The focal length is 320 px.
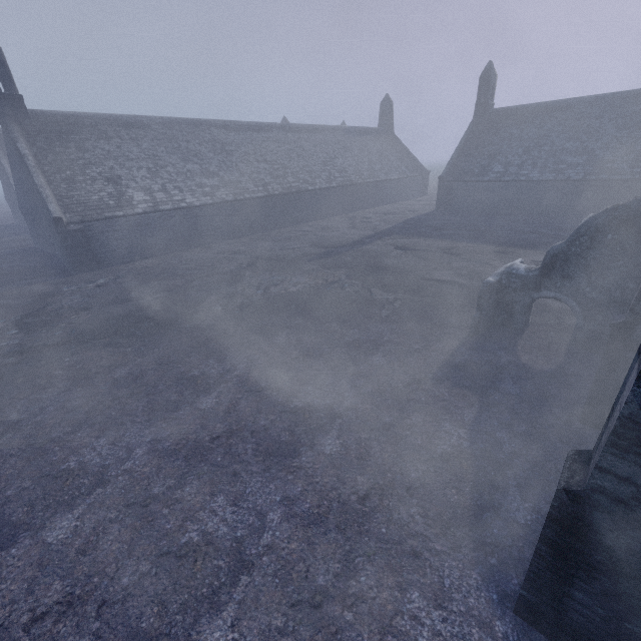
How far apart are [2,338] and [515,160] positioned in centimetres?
3731

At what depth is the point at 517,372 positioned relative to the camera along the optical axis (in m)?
8.35

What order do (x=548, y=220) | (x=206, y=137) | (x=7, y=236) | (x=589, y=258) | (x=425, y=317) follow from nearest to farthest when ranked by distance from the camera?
1. (x=589, y=258)
2. (x=425, y=317)
3. (x=548, y=220)
4. (x=206, y=137)
5. (x=7, y=236)

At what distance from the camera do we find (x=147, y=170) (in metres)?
22.6

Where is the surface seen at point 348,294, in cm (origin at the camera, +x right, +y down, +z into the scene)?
(118, -110, 1377)

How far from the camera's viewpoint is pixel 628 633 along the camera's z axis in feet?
10.0

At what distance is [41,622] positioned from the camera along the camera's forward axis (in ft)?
13.7

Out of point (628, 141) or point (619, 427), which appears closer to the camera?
point (619, 427)

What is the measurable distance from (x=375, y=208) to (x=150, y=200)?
2415cm

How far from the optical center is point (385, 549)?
15.5ft

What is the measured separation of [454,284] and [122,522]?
13673 millimetres

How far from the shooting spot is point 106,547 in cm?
496

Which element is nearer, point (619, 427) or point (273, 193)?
point (619, 427)

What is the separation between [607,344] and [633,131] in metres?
30.7

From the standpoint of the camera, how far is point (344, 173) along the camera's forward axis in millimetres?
34938

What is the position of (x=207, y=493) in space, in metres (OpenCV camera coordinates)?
(-2.00, 3.07, 5.70)

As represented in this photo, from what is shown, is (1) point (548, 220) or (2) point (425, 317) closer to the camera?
(2) point (425, 317)

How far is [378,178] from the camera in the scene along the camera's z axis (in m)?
38.0

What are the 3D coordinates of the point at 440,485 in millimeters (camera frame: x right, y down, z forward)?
(2092, 2880, 5602)

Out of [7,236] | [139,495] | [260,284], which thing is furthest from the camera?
[7,236]

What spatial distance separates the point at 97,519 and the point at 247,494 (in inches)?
98.0

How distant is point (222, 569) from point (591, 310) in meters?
10.4

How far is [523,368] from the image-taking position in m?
8.49
